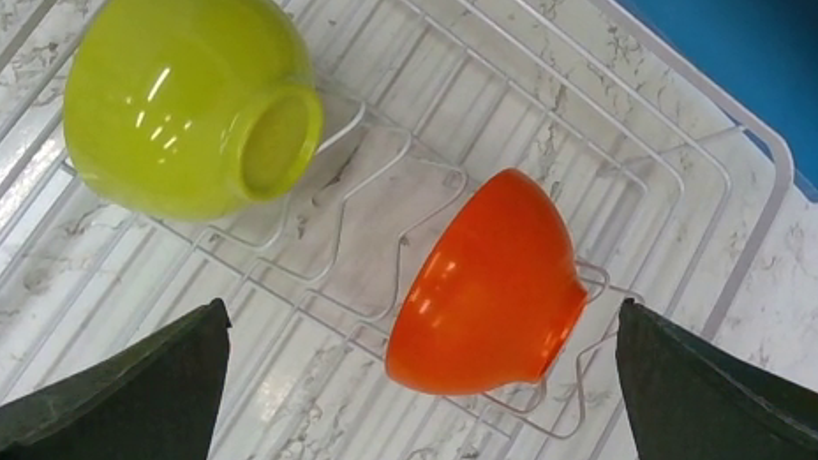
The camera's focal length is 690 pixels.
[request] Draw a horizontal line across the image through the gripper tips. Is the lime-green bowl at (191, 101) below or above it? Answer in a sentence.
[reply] The lime-green bowl at (191, 101) appears above the gripper tips in the image.
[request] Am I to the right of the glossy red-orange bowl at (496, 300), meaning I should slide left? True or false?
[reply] false
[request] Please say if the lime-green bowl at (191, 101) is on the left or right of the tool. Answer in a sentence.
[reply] With the gripper as reference, the lime-green bowl at (191, 101) sits to the left.
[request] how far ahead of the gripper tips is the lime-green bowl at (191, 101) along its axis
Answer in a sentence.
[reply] Along where the gripper points, the separation between its tips and the lime-green bowl at (191, 101) is 4.6 inches.
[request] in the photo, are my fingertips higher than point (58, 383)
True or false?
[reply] True.
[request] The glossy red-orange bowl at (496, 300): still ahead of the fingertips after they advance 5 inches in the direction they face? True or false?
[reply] false
